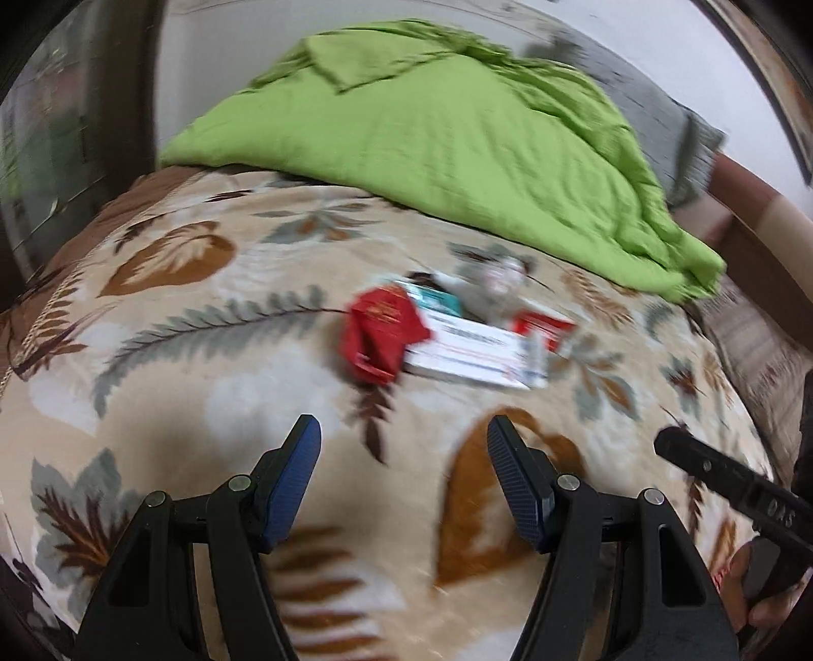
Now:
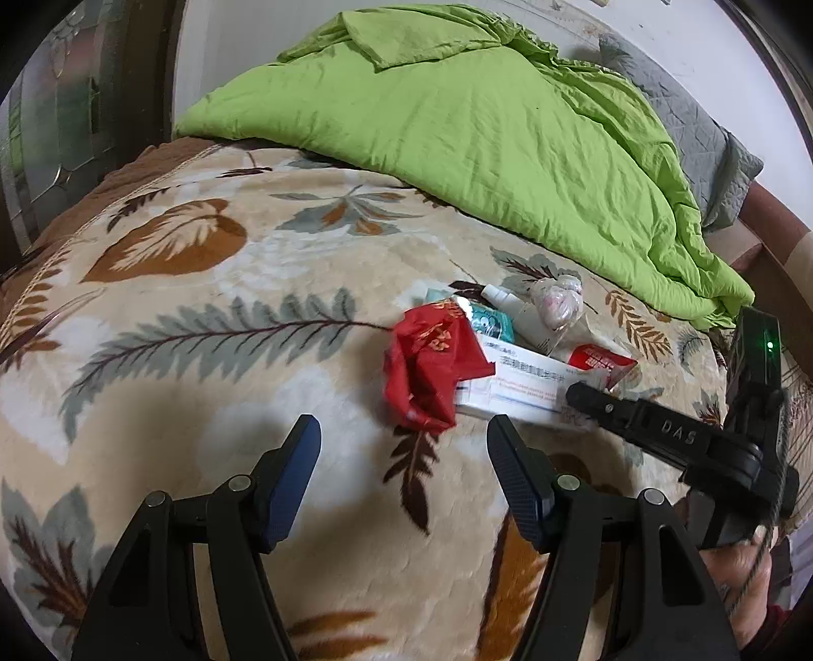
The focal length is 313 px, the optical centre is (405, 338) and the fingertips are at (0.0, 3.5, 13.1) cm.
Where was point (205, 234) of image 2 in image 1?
[201, 250]
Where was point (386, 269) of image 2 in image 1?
[349, 266]
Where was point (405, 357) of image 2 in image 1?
[360, 330]
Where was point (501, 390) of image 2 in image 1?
[447, 354]
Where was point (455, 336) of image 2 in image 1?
[401, 312]
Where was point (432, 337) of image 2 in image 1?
[380, 313]
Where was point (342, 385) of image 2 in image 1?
[315, 356]
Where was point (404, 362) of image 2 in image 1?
[359, 333]
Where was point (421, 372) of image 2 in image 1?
[372, 340]
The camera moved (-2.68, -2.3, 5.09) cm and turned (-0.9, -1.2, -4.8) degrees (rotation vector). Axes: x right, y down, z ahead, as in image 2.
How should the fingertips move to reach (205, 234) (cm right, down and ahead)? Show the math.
In image 1: (201, 250)
Lens distortion: too large to triangulate
Depth by eye ≈ 22.4 cm
Right of the camera ≈ -17.6 cm
Down from the camera ≈ -9.2 cm
From the fingertips = (right, down, depth) - fingertips = (-17.6, -9.2, 22.4) - (0.0, 3.5, 13.1) = (-17.6, -12.7, 9.3) cm
Between the fingers? no
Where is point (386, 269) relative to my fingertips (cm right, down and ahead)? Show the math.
In image 1: (349, 266)
Lens distortion: too large to triangulate
Depth by eye ≈ 24.9 cm
Right of the camera = (x - centre x) · depth / focal length = (386 - 405) · 24.9 / 313 = -1.5 cm
Down from the camera = (y - centre y) · depth / focal length = (269 - 338) · 24.9 / 313 = -5.5 cm
From the fingertips = (right, down, depth) - fingertips = (-1.5, -5.5, 24.9) - (0.0, 3.5, 13.1) = (-1.5, -9.0, 11.8) cm
Between the fingers? no
